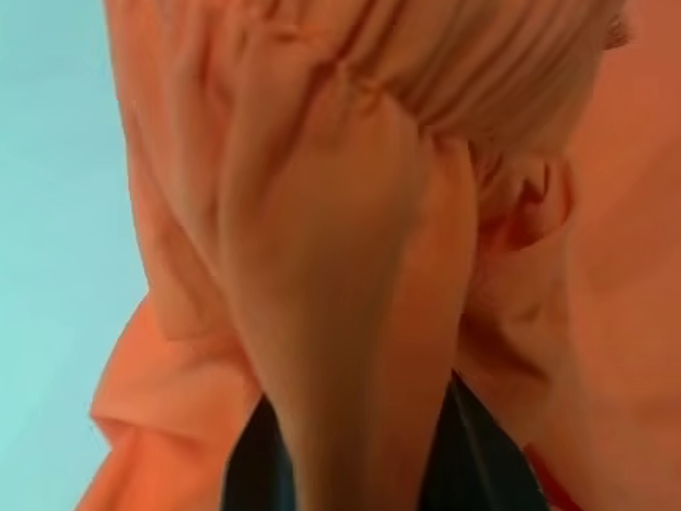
[INFO] distance from camera to the point at (652, 342) (cm): 16
[INFO] estimated depth of the point at (454, 146) (cm): 7
[INFO] real distance the point at (490, 69) to the point at (652, 342) (cm): 12
[INFO] the point at (476, 60) camera depth (cm): 7
[INFO] the point at (276, 240) range from camera (cm): 6
